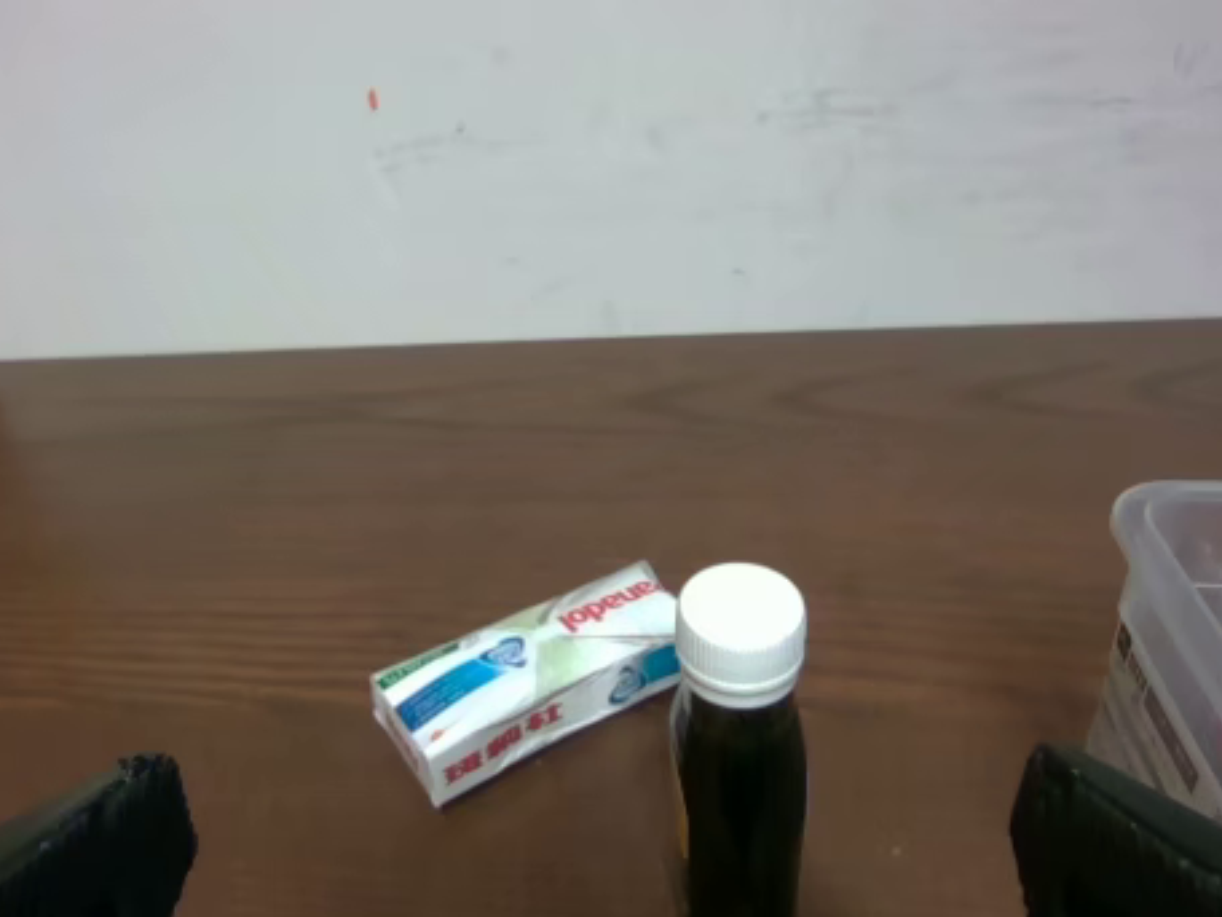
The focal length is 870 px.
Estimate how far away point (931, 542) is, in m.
0.394
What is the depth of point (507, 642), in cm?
30.8
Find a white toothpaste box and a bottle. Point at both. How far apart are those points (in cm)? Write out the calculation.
White toothpaste box: at (494, 695), depth ≈ 28.8 cm
Bottle: at (738, 746), depth ≈ 20.0 cm
Offset in the image plane ≈ 6.5 cm
Depth offset = 28.8 - 20.0 = 8.8 cm
Distance = sqrt(offset in the image plane^2 + depth offset^2) = sqrt(6.5^2 + 8.8^2) = 10.9 cm
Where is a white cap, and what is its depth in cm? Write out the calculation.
Location: (743, 607)
Opposite edges: (740, 564), (740, 706)
Size in pixels = 706 - 564 = 142 px
Real size ≈ 3.3 cm
Depth = focal length * real size / size in pixels = 870 * 3.3 / 142 = 20.2 cm
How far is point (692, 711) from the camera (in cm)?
20.3
